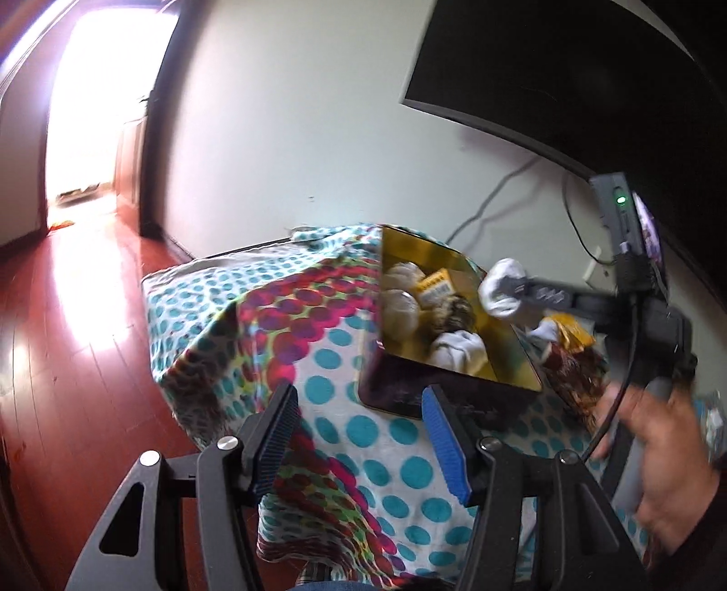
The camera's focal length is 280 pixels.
What's the z-distance of the plain pale wall near (x=282, y=137) from the camera (cm)? (Use 'absent' if it's out of view.)
=> 75.8
Which lies at the greater depth: pixel (x=418, y=215) or the brightly dotted cloth near (x=346, y=428)? (Use 'absent' if it's out of view.)
=> pixel (x=418, y=215)
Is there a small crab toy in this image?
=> No.
Please tell me the depth of pixel (x=473, y=162) as seen from the camera. (in cm)
=> 51.8
